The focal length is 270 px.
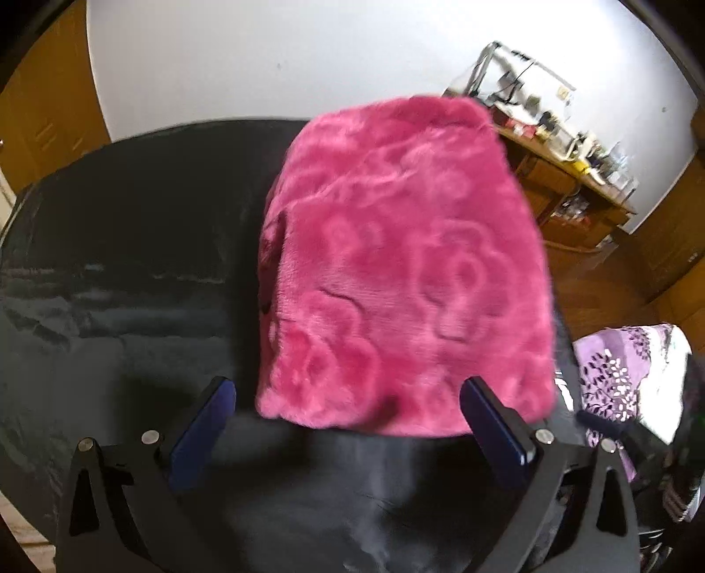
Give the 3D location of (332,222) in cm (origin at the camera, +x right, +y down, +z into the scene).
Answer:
(-0.9, -4.4, 15.3)

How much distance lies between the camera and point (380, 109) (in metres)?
0.238

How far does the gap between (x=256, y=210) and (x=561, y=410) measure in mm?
441

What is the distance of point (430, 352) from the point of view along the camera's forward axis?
0.500 feet

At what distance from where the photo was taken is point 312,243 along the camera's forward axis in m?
0.146

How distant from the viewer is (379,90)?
1131mm

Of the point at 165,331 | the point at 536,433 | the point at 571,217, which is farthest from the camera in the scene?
the point at 571,217

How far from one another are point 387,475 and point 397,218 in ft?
0.655

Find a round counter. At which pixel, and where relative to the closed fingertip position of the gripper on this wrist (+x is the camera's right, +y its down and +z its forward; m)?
(132,273), offset (-0.242, -0.062, 0.102)

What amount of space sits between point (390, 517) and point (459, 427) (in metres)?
0.108

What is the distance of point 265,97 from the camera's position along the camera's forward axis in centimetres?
109.9

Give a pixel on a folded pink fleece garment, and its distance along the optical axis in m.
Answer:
[406, 273], 0.151 m

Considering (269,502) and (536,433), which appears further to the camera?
(269,502)

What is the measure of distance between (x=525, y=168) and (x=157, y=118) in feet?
6.809

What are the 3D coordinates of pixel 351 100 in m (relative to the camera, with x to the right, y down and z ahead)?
(0.017, -1.074, 1.186)

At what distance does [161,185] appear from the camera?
301mm

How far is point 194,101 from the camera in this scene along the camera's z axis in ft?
3.285

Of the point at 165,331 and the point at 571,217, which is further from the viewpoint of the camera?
the point at 571,217

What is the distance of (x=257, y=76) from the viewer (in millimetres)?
977

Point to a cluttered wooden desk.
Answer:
(569, 176)
